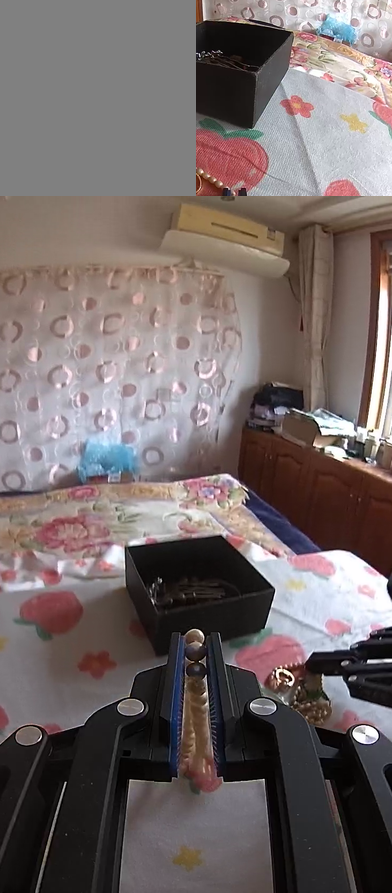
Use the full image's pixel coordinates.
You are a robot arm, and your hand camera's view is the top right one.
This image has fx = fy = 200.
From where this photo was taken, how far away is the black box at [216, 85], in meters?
Approximately 0.146 meters.
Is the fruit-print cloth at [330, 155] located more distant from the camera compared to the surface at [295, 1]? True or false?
False.
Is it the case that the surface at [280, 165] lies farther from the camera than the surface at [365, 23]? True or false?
False.
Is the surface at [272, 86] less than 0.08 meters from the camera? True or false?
False.
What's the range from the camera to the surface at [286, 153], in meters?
Approximately 0.154 meters.
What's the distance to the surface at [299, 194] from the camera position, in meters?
Approximately 0.127 meters.
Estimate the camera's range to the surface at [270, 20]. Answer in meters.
Approximately 2.016 meters.
